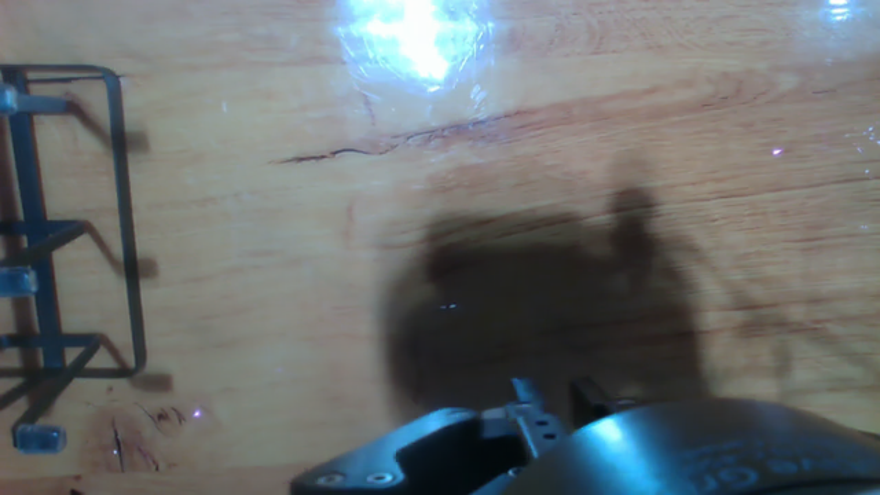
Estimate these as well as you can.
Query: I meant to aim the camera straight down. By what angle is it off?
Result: roughly 12 deg
